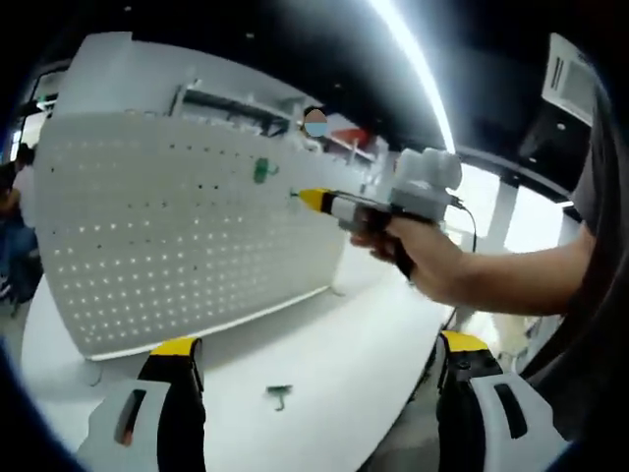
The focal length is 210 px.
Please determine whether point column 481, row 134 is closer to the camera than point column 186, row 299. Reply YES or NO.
NO
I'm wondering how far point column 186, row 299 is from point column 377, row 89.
3.70 meters
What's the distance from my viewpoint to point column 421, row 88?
2.27 meters
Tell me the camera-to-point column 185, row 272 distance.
0.28 meters
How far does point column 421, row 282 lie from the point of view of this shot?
0.21 meters
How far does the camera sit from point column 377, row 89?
2.67 meters
